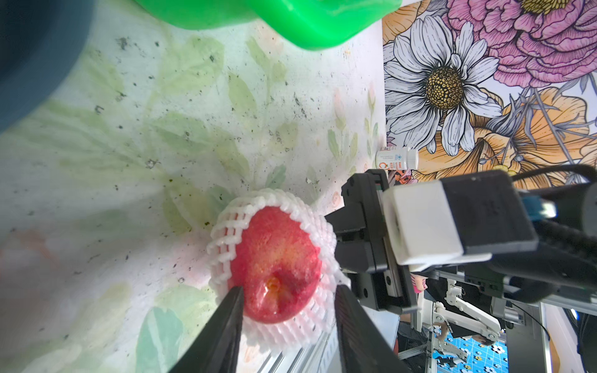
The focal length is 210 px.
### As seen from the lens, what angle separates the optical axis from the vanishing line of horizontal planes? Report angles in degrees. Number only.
34

